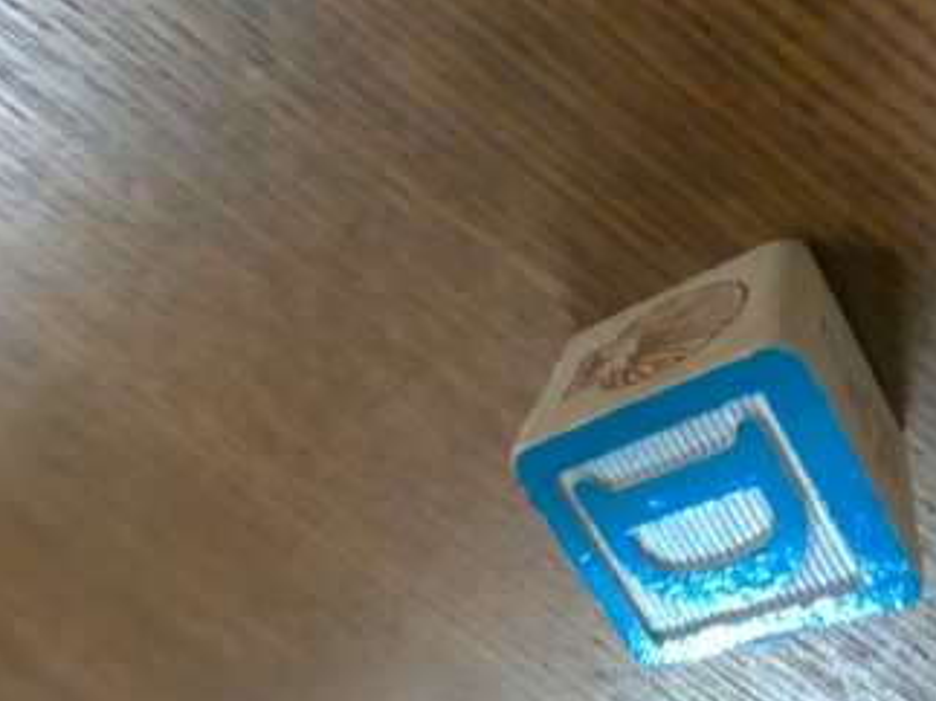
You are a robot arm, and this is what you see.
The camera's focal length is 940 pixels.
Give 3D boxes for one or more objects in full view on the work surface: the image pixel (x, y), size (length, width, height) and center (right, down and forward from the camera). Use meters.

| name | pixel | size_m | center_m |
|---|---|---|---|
| blue wooden letter block | [720, 464] | [0.031, 0.031, 0.030] | [0.028, 0.010, 0.104] |

